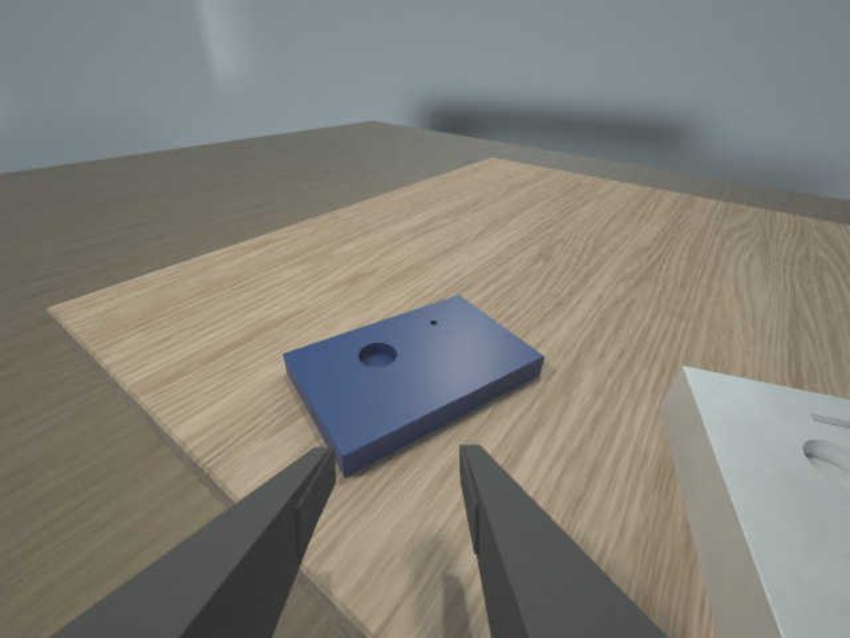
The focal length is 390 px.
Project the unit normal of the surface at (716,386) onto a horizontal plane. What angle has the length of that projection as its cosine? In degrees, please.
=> 90
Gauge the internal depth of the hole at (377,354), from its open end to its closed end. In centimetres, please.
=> 0.9
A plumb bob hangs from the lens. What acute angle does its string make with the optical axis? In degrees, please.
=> 55
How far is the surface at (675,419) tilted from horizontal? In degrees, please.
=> 90
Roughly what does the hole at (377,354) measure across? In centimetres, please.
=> 2.4
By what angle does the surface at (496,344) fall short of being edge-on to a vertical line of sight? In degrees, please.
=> 90
